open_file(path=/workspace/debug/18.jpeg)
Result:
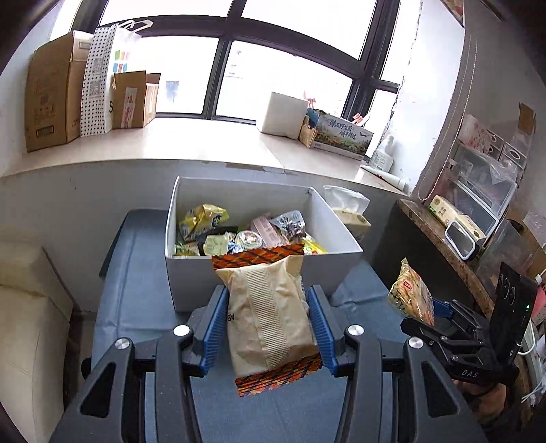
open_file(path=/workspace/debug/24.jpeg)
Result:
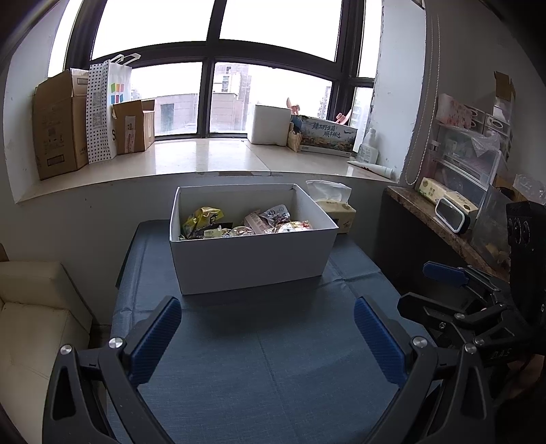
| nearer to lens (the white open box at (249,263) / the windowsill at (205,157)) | white open box |
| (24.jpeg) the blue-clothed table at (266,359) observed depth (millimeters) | 272 |
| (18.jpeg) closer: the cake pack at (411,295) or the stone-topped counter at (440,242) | cake pack |
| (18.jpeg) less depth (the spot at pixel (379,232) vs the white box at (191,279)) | white box at (191,279) |
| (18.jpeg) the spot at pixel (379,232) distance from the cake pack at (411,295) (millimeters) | 677 |
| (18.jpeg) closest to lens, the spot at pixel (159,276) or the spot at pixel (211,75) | spot at pixel (159,276) |
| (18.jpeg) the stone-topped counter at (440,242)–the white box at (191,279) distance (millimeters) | 681 |
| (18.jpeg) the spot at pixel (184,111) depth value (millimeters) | 785 |
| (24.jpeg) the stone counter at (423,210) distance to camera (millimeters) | 568 |
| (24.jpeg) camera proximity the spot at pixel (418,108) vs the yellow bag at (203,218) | yellow bag at (203,218) |
